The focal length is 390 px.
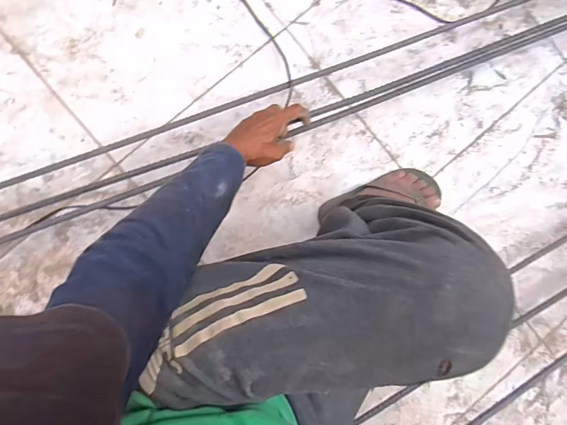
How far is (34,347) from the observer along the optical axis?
25.2 cm

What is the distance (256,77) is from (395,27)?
28.4 cm

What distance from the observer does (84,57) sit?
71.6 cm

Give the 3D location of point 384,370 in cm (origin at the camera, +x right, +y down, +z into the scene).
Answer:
(7.2, 11.0, 28.2)

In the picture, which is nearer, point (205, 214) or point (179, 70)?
point (205, 214)

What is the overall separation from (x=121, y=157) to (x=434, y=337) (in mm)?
634

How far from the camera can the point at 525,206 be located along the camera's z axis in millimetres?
752

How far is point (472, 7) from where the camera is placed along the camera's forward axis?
71.2 cm

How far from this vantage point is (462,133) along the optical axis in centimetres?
73.4

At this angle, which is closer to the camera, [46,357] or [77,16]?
[46,357]

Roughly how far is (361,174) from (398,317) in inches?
19.35

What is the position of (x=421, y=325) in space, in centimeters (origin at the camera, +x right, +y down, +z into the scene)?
(9.5, 7.6, 26.9)

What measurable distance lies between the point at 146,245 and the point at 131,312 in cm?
6.6

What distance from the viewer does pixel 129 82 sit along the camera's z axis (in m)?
0.72

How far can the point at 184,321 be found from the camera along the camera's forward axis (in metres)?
0.36

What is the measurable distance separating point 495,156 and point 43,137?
852 millimetres

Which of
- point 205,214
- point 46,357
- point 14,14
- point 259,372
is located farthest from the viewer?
point 14,14

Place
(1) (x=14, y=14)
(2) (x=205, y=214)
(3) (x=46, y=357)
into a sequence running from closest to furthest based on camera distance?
(3) (x=46, y=357), (2) (x=205, y=214), (1) (x=14, y=14)

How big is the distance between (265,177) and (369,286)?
476 millimetres

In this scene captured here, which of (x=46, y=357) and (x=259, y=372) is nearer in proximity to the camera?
(x=46, y=357)

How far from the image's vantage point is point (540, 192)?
29.63 inches

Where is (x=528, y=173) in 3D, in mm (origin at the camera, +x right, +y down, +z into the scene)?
(499, -80, 753)

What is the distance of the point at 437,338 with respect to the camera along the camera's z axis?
0.27 metres
